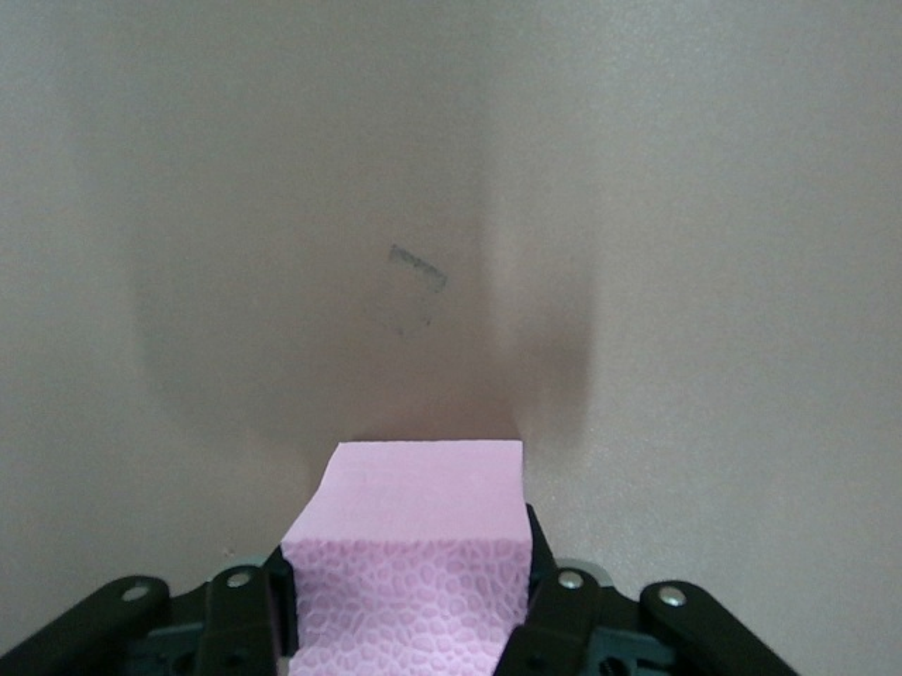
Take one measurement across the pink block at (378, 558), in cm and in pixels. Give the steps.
Actual size ~ 5.5 cm
Opposite edges: (286, 558), (530, 558)
Size in the image = 530 - 286 = 244 px
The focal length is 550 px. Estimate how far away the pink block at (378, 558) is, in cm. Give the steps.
Depth = focal length * actual size / size in the image = 550 * 5.5 / 244 = 12.4 cm
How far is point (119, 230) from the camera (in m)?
0.175
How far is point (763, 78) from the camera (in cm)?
15.2
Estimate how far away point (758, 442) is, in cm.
16.7
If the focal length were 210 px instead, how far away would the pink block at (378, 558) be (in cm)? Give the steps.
Depth = focal length * actual size / size in the image = 210 * 5.5 / 244 = 4.7 cm
